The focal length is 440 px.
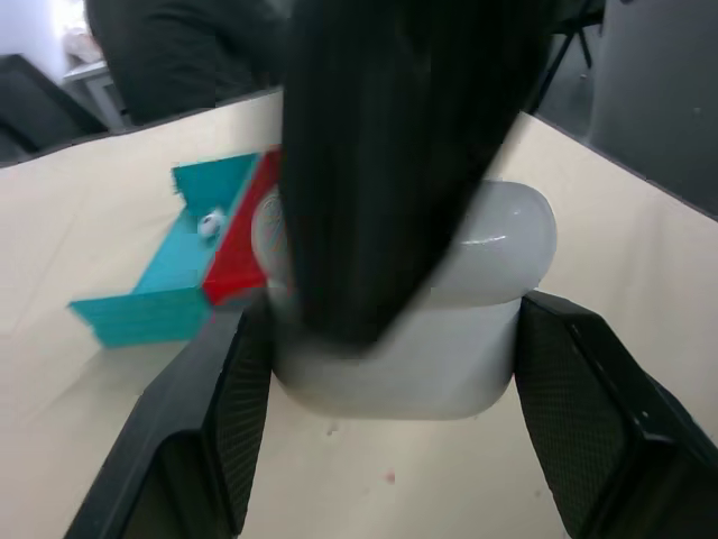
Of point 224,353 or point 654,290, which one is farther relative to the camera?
point 654,290

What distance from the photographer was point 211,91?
0.845 metres

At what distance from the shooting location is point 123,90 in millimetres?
852

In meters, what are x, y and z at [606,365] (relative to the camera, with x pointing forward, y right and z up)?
(0.065, 0.037, -0.014)

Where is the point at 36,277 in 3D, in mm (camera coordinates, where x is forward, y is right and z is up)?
(391, -288, -6)

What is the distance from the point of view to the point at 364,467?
7.63 inches

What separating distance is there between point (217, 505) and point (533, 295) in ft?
0.219

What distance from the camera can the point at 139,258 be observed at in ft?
1.266

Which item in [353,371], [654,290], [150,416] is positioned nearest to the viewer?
[150,416]

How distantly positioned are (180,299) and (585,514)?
0.772 ft

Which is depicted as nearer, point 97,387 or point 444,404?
point 444,404

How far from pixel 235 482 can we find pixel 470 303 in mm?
49

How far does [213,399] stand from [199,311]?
214 mm

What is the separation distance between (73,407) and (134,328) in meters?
0.056

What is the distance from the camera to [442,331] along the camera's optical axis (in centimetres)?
8.4

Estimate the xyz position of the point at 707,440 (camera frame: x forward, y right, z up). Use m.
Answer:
(0.060, 0.048, -0.023)

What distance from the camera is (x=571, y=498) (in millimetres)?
71

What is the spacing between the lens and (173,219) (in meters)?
0.428

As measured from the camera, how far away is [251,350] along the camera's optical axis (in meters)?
0.077

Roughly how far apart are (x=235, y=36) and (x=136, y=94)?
22.2 centimetres

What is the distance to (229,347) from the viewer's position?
0.230 ft

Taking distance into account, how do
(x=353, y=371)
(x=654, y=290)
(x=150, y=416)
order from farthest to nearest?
(x=654, y=290) > (x=353, y=371) > (x=150, y=416)
